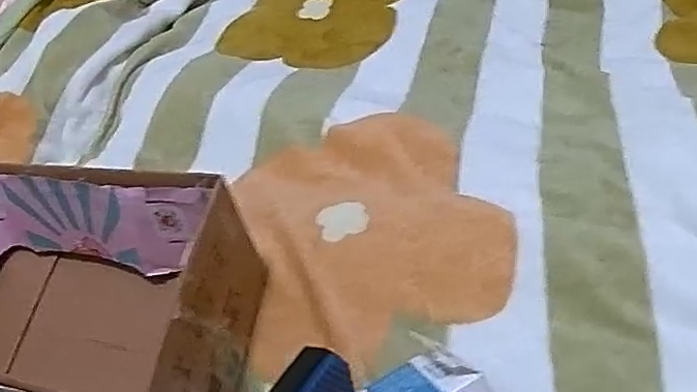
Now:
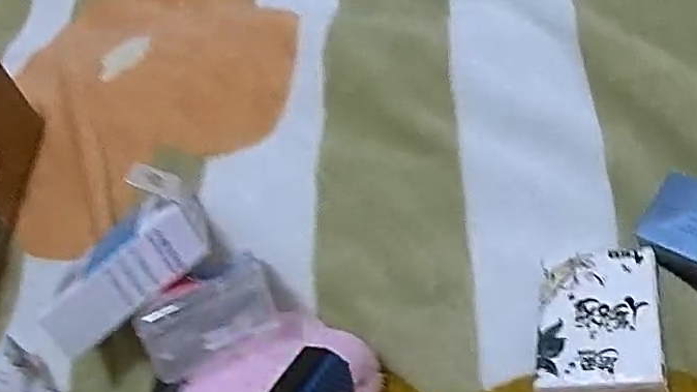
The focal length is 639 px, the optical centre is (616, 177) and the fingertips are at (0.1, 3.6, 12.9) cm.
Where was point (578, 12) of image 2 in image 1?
out of view
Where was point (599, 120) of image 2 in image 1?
out of view
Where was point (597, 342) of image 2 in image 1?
out of view
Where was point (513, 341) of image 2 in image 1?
out of view
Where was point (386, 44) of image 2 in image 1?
[597, 251]
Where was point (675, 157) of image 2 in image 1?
out of view
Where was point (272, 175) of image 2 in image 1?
[511, 344]
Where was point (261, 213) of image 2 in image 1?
[507, 372]
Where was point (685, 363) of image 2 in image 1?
out of view
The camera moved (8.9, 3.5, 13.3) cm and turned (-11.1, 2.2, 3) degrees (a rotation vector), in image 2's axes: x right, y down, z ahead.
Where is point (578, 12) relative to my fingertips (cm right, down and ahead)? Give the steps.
In image 1: out of view, so can't triangulate
Estimated depth ≈ 32.7 cm
Right of the camera ≈ -2.0 cm
Down from the camera ≈ -8.6 cm
From the fingertips = (right, down, depth) − fingertips = (-2.0, -8.6, 32.7) − (0.1, 3.6, 12.9) = (-2.1, -12.2, 19.8) cm
Is that point where the fingertips would close? no
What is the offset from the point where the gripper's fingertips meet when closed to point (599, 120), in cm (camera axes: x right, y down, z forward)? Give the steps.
In image 1: out of view, so can't triangulate
Estimated depth ≈ 30.7 cm
Right of the camera = (x − centre x) × depth ÷ focal length = (599 − 616) × 30.7 ÷ 639 = -0.8 cm
Down from the camera = (y − centre y) × depth ÷ focal length = (120 − 177) × 30.7 ÷ 639 = -2.7 cm
From the fingertips = (right, down, depth) − fingertips = (-0.8, -2.7, 30.7) − (0.1, 3.6, 12.9) = (-0.9, -6.3, 17.8) cm
Is that point where the fingertips would close? no
